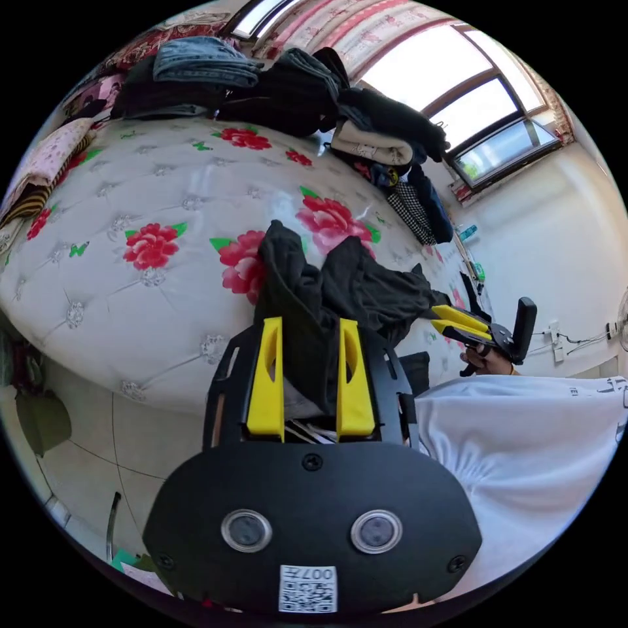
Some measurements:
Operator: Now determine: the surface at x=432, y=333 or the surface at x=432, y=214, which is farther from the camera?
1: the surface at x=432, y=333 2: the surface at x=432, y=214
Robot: 2: the surface at x=432, y=214
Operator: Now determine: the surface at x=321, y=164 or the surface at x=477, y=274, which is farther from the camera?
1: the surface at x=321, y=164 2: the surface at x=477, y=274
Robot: 2: the surface at x=477, y=274
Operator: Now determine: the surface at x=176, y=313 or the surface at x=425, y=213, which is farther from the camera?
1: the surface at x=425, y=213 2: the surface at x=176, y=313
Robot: 1: the surface at x=425, y=213
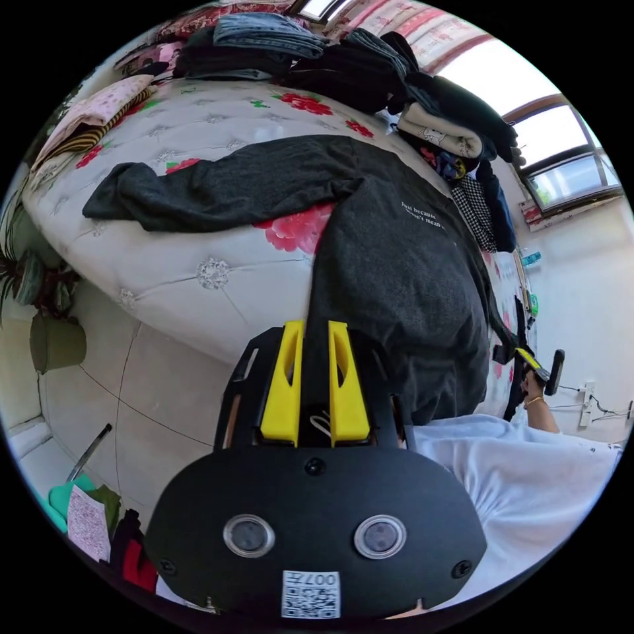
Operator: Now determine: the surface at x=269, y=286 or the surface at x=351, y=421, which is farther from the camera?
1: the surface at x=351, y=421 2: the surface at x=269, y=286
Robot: 2: the surface at x=269, y=286
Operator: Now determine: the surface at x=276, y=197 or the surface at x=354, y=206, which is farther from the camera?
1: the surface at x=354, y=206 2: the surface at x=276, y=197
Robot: 1: the surface at x=354, y=206
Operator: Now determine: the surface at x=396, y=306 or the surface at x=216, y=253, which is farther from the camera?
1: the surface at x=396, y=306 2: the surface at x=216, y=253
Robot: 1: the surface at x=396, y=306
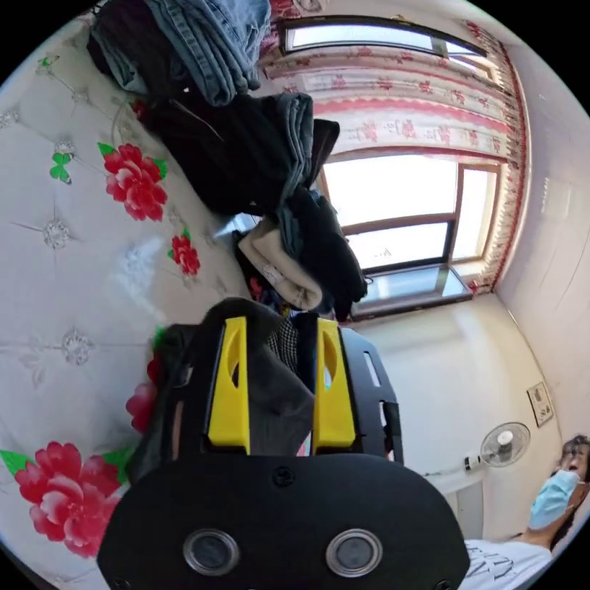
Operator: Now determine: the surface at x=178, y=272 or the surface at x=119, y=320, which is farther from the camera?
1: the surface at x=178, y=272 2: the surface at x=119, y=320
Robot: 1: the surface at x=178, y=272
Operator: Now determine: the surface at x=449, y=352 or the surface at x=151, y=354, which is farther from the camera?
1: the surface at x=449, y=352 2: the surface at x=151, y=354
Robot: 1: the surface at x=449, y=352
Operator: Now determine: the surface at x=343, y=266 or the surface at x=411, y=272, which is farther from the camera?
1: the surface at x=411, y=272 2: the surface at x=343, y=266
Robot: 1: the surface at x=411, y=272
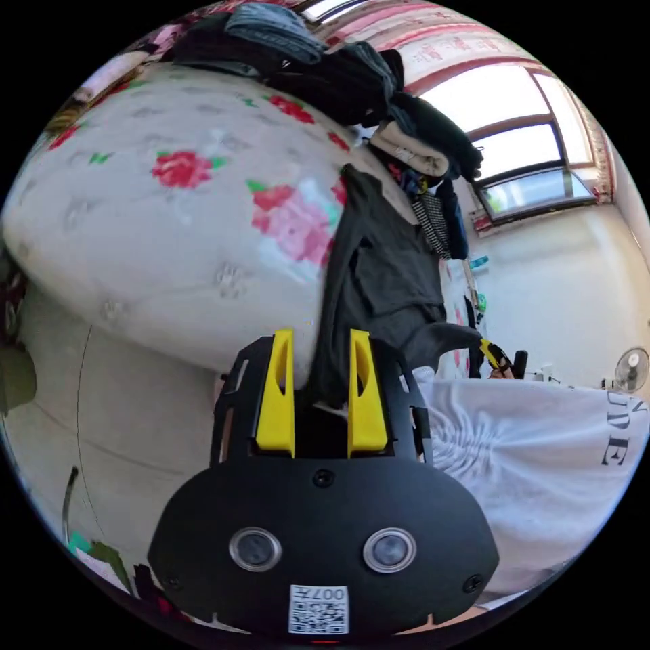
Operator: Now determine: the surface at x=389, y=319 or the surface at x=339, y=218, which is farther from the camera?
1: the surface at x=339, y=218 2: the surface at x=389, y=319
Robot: 2: the surface at x=389, y=319
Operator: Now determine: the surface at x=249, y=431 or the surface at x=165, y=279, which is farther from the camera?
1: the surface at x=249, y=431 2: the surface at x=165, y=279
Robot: 2: the surface at x=165, y=279
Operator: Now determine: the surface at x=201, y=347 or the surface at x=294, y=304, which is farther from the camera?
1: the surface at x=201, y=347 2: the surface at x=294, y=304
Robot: 2: the surface at x=294, y=304
